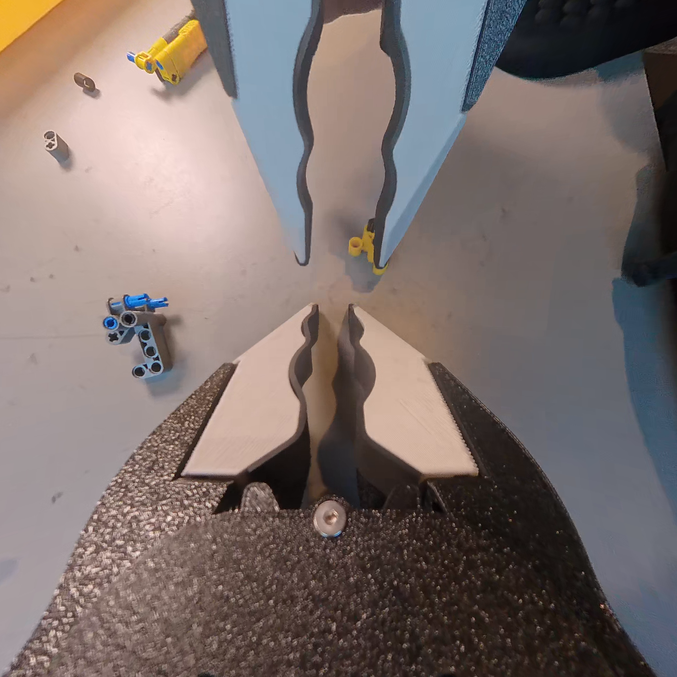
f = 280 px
Q: Compute the depth of the point at (609, 71) in camera coordinates.
a: 0.587m
b: 0.201m
c: 0.343m
A: b
Q: Checking: how far is the point at (629, 520) from the point at (482, 79)?
a: 0.709m
b: 0.193m
c: 0.370m
d: 0.100m
A: b
Q: The point at (180, 379) or the point at (482, 79), farther from camera?
a: the point at (180, 379)
b: the point at (482, 79)
A: a
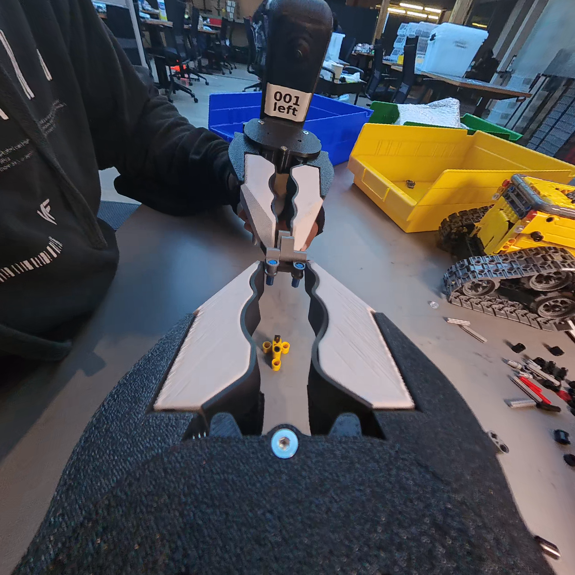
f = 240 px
Q: Compute the depth of the point at (51, 415) in camera coordinates.
a: 0.933m
b: 0.522m
c: 0.292m
d: 0.163m
A: d
Q: Checking: how far is the point at (224, 221) from the point at (288, 107)?
a: 0.175m
b: 0.291m
A: a
Q: The point at (296, 171) or the point at (224, 221), farther from camera?
a: the point at (296, 171)
b: the point at (224, 221)
A: b
